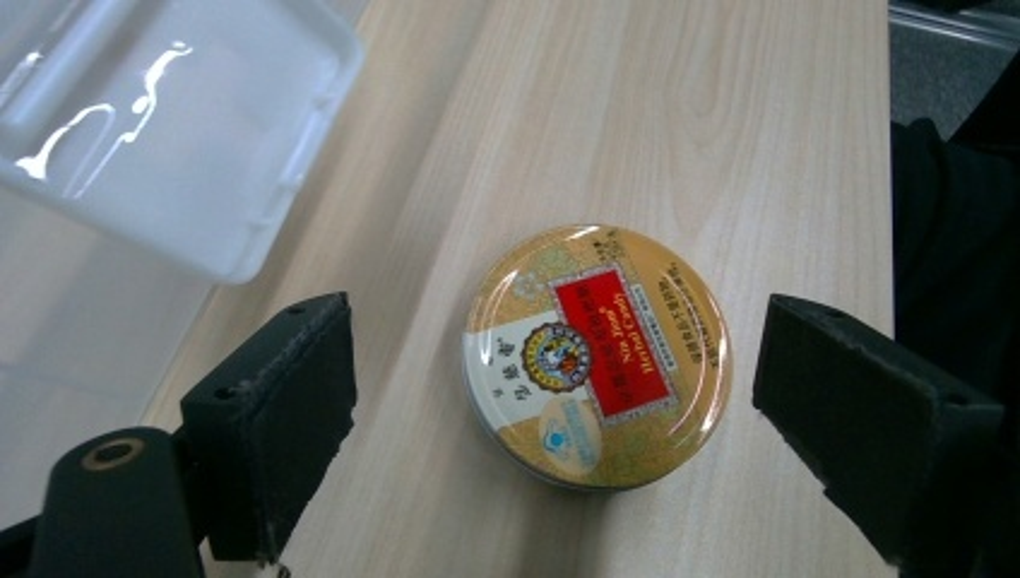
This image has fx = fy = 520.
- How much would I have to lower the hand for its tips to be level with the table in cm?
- 5 cm
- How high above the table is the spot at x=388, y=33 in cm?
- 0 cm
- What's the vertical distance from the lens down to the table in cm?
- 15 cm
